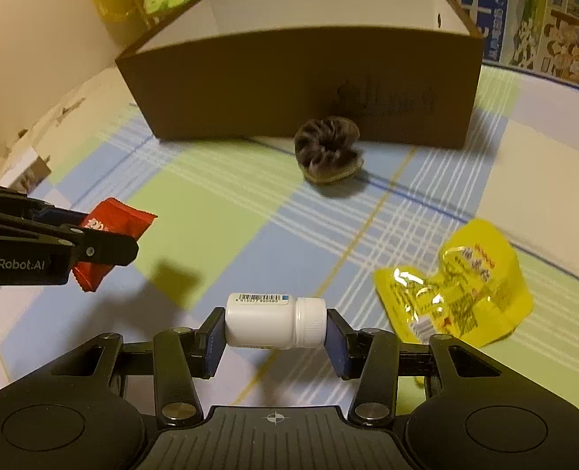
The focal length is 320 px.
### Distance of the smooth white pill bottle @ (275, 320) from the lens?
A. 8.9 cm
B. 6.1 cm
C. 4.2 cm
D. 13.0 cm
D

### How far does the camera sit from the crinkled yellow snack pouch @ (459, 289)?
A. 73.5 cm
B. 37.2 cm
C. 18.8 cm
C

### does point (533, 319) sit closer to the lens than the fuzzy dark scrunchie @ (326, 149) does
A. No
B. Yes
B

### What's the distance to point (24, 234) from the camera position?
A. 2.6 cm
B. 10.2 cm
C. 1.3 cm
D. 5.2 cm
B

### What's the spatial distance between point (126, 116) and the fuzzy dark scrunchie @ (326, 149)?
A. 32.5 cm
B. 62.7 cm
A

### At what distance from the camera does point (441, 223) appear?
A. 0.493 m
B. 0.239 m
B

